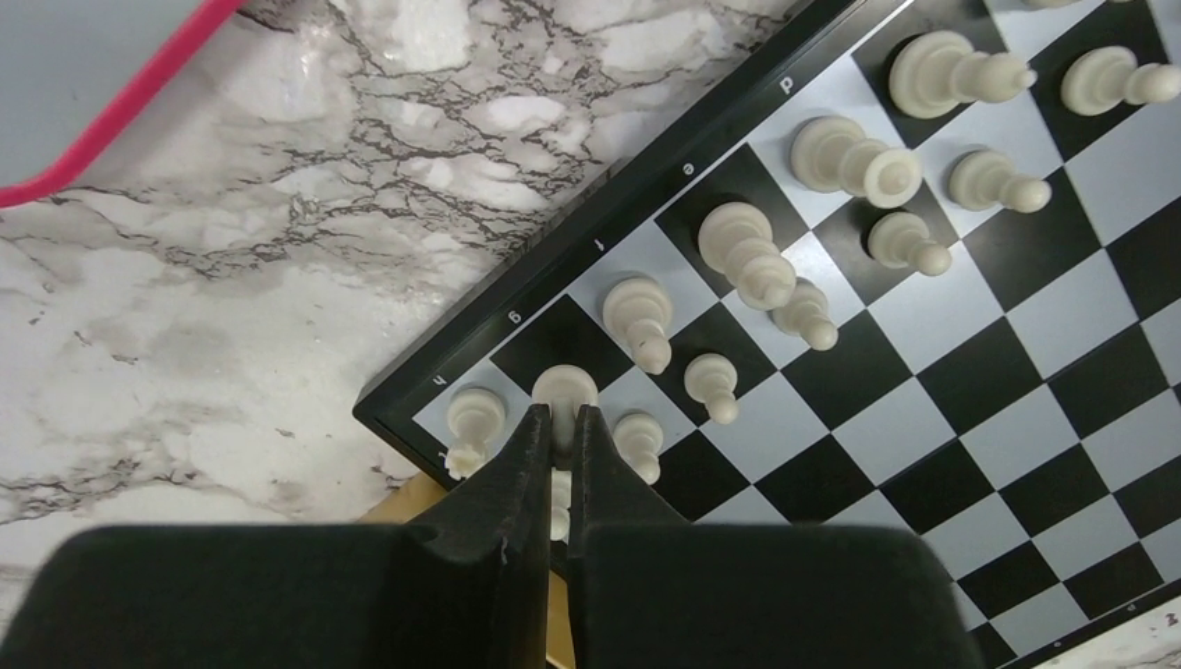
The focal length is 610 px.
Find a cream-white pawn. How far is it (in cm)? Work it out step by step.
Location: (904, 247)
Edge pixels: (870, 234), (947, 250)
Size in the image = √((947 - 870)² + (250 - 234)²) = 79 px
Actual size ≈ 2.1 cm
Depth = focal length · actual size / size in the image = 610 · 2.1 / 79 = 16.2 cm
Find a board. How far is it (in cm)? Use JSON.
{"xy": [978, 428], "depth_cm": 20.2}
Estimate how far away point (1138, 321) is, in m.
0.187
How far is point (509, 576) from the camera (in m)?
0.058
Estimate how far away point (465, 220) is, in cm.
18.0
